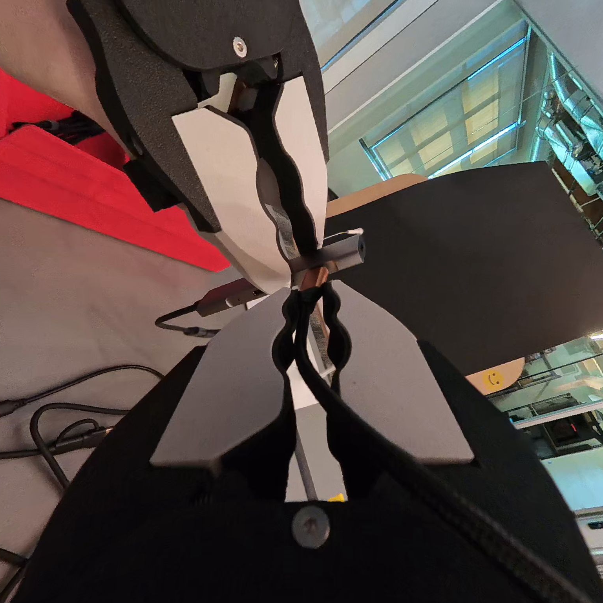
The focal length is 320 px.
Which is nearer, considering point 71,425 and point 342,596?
point 342,596

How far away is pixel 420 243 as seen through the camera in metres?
0.456

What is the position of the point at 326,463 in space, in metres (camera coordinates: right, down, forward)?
(0.044, 0.273, 0.524)

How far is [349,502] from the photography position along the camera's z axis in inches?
2.05

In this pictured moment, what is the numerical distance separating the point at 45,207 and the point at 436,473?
0.399m

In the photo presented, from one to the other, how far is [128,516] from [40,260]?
337 mm

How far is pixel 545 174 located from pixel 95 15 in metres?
0.637

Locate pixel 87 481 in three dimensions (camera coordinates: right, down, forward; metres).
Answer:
(-0.040, 0.034, 0.062)

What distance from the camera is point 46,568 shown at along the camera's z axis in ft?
0.164

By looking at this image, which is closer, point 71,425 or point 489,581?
point 489,581

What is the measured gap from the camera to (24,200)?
309 mm

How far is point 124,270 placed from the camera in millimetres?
376

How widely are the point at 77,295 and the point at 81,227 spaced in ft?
0.277

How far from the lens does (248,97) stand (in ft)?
0.483

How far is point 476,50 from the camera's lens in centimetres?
286.6

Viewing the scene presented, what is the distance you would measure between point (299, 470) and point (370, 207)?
0.412 m

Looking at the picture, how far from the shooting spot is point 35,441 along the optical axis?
238 millimetres

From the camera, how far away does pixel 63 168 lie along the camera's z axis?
28.3 centimetres

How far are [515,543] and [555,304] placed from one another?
1.581 feet

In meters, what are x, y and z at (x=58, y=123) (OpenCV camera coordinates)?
(-0.258, -0.190, 0.355)

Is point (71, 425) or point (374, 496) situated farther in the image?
point (71, 425)
